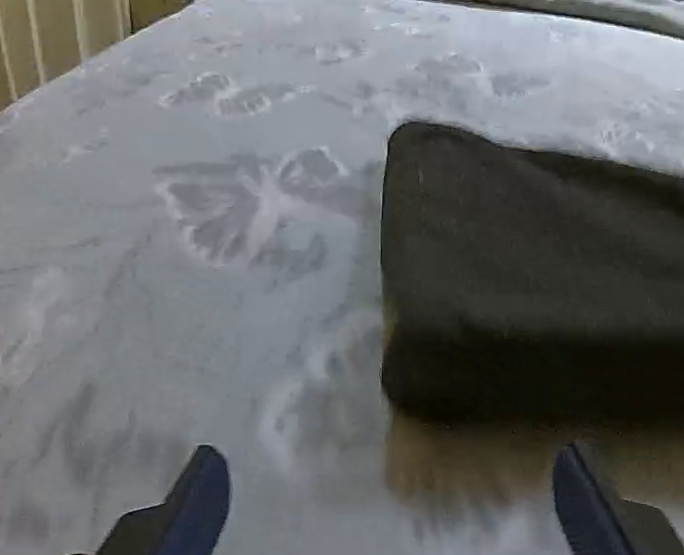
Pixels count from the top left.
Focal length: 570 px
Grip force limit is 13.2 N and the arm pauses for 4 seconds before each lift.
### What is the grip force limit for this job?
The grip force limit is 13.2 N.

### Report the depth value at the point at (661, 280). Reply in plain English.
Roughly 20.6 cm from the viewpoint.

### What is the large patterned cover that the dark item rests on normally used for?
It is normally used to cover a bed.

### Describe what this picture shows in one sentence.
A dark, folded-looking cloth item lies on a pale grey floral-patterned cover, with two dark gripper fingertips showing at the bottom edge.

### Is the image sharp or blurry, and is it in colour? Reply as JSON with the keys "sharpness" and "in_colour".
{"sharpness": "blurry", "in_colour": true}

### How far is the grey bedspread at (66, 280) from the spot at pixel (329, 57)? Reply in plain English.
41.1 cm or so.

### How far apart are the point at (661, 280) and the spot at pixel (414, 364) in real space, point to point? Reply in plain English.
roughly 11.4 cm

